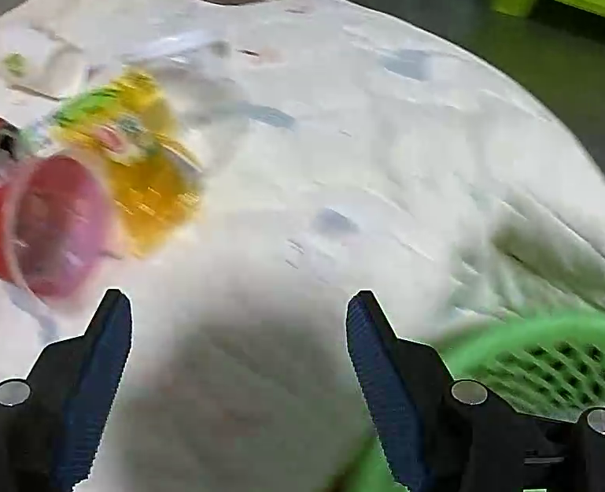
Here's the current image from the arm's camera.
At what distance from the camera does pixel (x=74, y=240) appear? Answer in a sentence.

Along the camera's viewing axis, pixel (x=74, y=240) is 246 mm out.

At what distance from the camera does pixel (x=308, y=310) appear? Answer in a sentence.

Along the camera's viewing axis, pixel (x=308, y=310) is 243 mm out.

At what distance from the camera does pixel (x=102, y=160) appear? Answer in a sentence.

Along the camera's viewing axis, pixel (x=102, y=160) is 237 mm out.

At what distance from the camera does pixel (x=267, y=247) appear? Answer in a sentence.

Along the camera's viewing axis, pixel (x=267, y=247) is 268 mm out.

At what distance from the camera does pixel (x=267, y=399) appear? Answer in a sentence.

Along the camera's viewing axis, pixel (x=267, y=399) is 216 mm out.

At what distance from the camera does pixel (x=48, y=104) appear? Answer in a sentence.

Along the camera's viewing axis, pixel (x=48, y=104) is 393 mm out.

